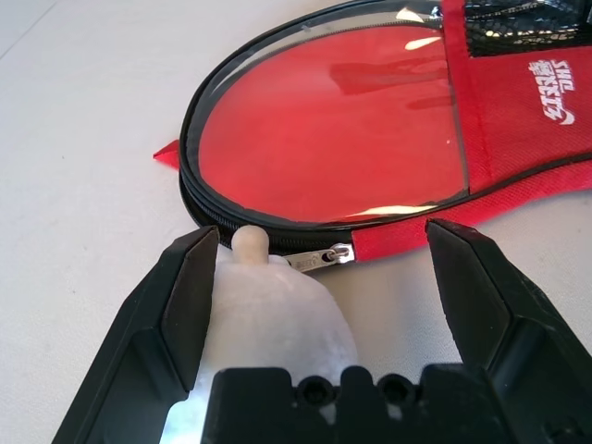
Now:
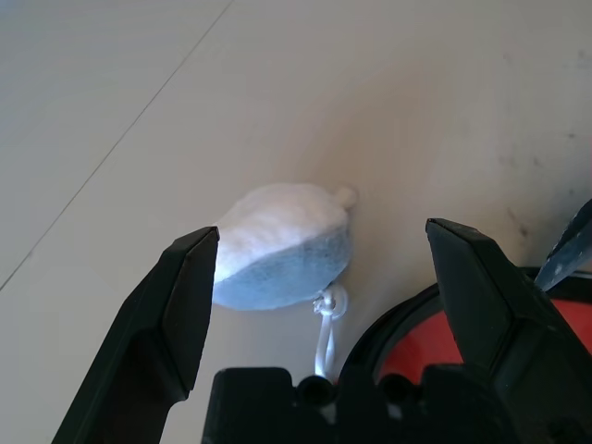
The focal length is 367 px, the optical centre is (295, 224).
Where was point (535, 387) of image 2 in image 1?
on the gripper
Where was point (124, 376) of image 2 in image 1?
on the gripper
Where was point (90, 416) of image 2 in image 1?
on the gripper
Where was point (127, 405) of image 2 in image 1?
on the gripper
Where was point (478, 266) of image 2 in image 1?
on the gripper
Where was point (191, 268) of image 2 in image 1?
on the gripper
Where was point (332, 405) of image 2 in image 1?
on the gripper
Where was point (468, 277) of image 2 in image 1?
on the gripper
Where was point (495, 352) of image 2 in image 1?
on the gripper
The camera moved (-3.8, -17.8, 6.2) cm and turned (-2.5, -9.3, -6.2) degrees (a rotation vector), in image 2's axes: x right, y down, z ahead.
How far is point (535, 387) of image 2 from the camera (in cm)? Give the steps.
In image 1: it moves with the camera, so can't triangulate
Depth ~ 7.2 cm
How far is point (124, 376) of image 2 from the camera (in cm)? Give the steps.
In image 1: it moves with the camera, so can't triangulate
Depth ~ 7.1 cm
